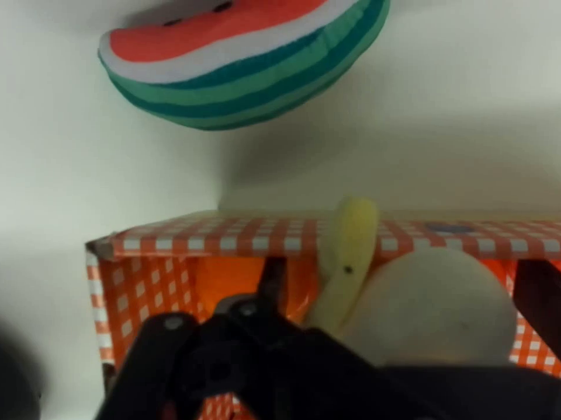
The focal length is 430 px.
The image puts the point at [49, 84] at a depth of 23 cm.
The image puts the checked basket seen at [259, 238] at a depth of 14 cm.
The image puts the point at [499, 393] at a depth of 8 cm.
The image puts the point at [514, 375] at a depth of 9 cm.
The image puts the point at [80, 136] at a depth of 24 cm.
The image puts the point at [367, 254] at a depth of 14 cm.
